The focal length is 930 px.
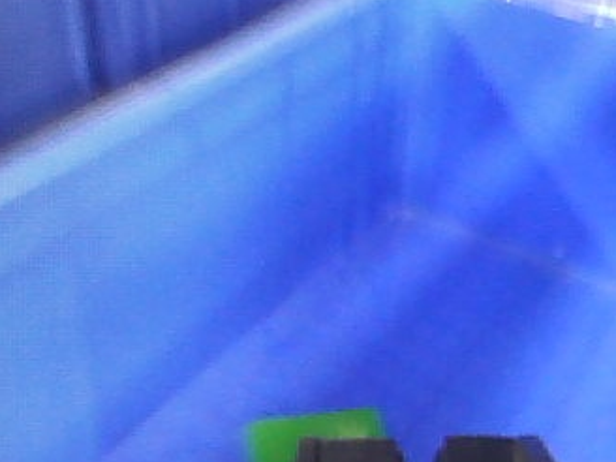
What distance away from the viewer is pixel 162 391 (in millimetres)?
462

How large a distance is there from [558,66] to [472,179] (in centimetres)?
10.1

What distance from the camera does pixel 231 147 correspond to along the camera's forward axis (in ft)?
1.44

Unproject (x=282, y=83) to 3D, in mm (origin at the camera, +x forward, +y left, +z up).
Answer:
(455, 12, 70)

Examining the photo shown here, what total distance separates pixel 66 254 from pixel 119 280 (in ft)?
0.12

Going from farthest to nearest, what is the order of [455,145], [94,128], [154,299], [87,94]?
[87,94] → [455,145] → [154,299] → [94,128]

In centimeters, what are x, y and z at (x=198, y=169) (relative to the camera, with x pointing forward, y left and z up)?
(42.1, 4.8, 2.6)

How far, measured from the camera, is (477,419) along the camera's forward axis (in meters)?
0.47

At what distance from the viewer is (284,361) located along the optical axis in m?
0.50

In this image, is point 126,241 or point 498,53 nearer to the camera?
point 126,241

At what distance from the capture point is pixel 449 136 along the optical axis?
58.4 centimetres

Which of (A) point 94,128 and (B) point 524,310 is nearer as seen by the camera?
(A) point 94,128

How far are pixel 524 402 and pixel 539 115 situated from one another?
0.17 m

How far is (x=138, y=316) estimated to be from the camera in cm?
42.0

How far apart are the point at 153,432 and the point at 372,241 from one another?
0.20 meters

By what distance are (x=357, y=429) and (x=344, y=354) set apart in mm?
97

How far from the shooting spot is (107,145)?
0.36 metres

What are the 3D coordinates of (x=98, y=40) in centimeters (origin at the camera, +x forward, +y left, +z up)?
(68.9, 14.6, 13.4)

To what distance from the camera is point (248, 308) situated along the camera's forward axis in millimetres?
508

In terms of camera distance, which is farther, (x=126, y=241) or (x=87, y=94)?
(x=87, y=94)

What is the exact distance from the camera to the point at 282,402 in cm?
47.6

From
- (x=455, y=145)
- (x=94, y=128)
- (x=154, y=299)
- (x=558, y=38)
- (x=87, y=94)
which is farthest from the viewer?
(x=87, y=94)

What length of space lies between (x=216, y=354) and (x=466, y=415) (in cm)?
13.4
